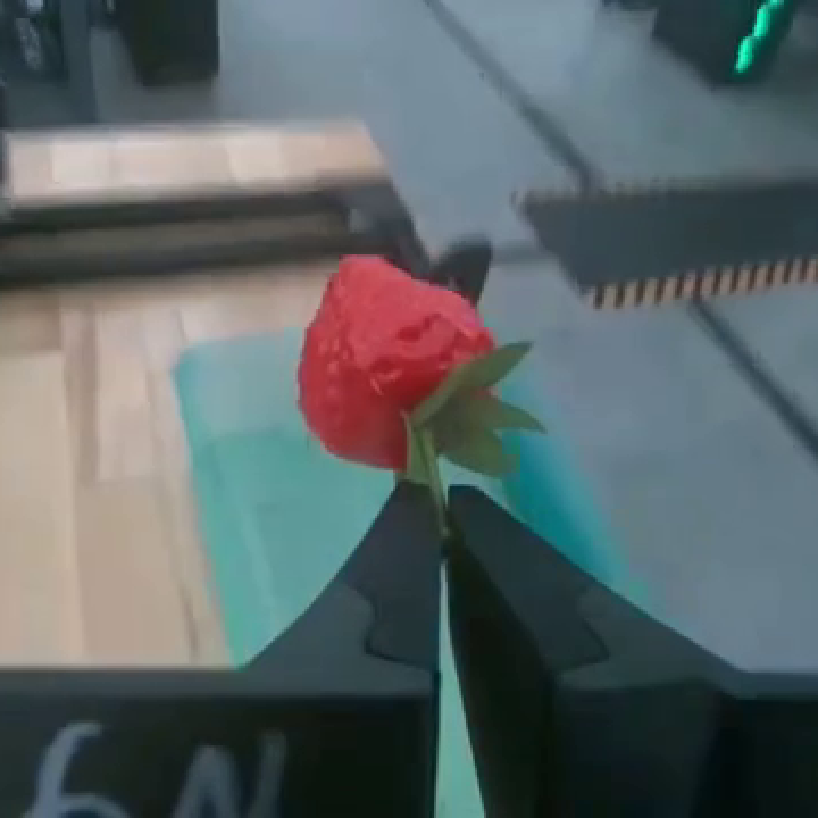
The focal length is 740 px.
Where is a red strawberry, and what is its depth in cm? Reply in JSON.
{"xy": [394, 330], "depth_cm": 10.6}
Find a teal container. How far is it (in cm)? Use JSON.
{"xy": [289, 503], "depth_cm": 41.8}
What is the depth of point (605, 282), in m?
1.963
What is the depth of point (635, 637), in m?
0.063
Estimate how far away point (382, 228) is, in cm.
56.9
